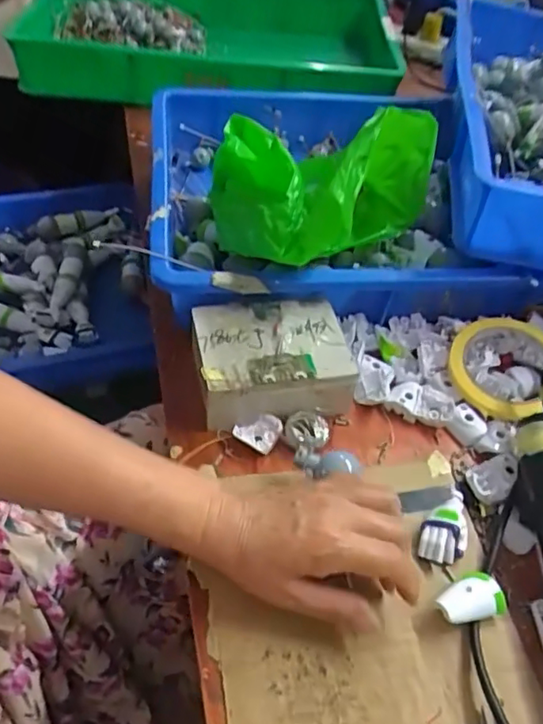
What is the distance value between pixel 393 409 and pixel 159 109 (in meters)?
0.421

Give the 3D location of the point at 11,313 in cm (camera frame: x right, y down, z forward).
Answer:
(-35.1, -6.6, 78.0)

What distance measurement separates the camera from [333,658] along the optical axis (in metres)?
0.358

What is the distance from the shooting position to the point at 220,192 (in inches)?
21.76

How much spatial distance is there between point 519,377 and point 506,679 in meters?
0.250

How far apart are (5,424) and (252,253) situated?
0.245 metres

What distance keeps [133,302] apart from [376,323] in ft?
1.447

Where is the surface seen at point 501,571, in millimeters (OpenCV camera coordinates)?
(163, 148, 409)

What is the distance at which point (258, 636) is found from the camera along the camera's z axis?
1.193ft

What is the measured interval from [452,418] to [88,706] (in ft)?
1.329

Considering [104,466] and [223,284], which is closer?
[104,466]

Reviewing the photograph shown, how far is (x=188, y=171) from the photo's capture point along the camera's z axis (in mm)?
713

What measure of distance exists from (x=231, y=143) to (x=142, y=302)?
1.265 feet

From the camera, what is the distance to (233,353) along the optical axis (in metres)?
0.454

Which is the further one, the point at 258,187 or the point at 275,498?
the point at 258,187

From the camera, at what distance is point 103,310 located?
2.770ft

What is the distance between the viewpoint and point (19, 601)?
1.422ft

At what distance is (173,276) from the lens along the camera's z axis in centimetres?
47.4

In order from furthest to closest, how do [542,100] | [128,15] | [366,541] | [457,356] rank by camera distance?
[128,15]
[542,100]
[457,356]
[366,541]

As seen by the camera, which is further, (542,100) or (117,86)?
(117,86)

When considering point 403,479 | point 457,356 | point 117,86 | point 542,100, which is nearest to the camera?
point 403,479

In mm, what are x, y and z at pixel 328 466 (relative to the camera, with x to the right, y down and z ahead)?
(41, 75, 415)

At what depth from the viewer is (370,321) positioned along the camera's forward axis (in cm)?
54.8
